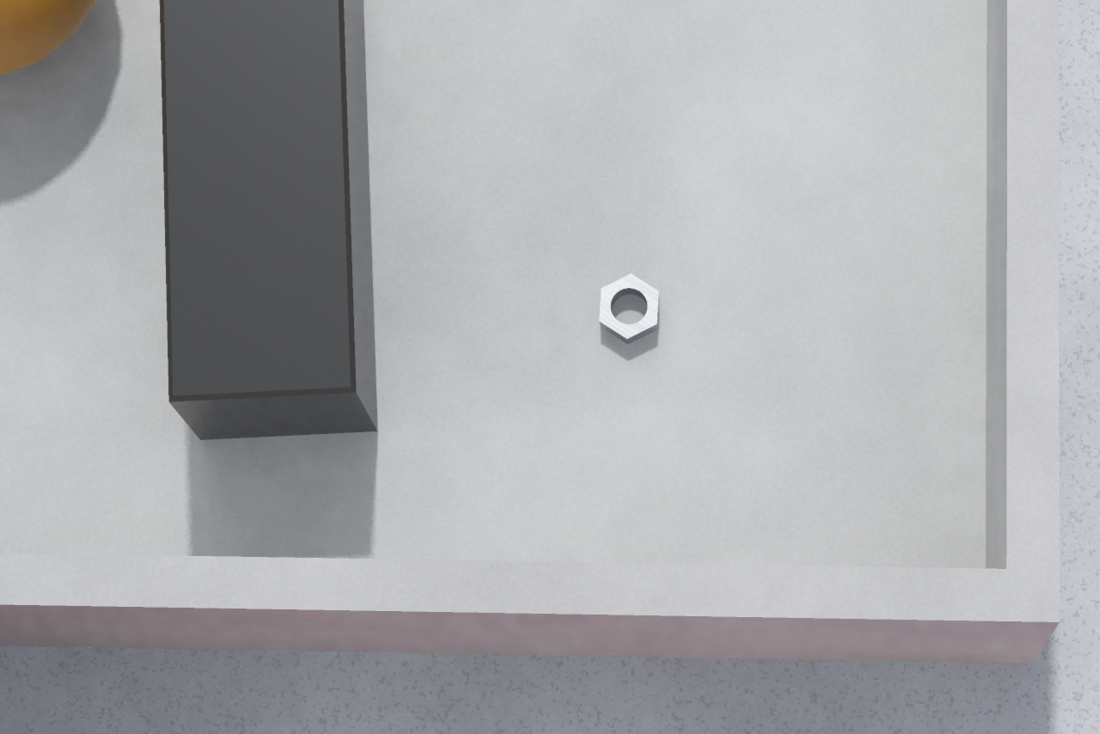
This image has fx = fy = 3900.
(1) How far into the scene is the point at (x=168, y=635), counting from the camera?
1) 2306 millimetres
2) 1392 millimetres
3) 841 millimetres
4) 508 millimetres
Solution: 3) 841 millimetres
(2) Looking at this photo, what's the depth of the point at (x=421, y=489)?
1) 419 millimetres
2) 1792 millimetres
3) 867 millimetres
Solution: 3) 867 millimetres
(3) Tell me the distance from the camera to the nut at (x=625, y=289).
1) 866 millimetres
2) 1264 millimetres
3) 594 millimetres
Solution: 1) 866 millimetres
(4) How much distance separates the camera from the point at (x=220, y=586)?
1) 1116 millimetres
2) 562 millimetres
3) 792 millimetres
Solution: 3) 792 millimetres
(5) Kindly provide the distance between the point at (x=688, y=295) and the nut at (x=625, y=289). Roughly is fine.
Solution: 15 millimetres.
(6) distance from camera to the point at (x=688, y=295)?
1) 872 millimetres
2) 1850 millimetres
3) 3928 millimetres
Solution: 1) 872 millimetres
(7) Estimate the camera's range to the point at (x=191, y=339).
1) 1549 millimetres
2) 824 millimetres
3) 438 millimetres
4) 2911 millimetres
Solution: 2) 824 millimetres
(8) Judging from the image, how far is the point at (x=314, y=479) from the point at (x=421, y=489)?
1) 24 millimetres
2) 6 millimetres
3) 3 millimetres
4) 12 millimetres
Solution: 1) 24 millimetres
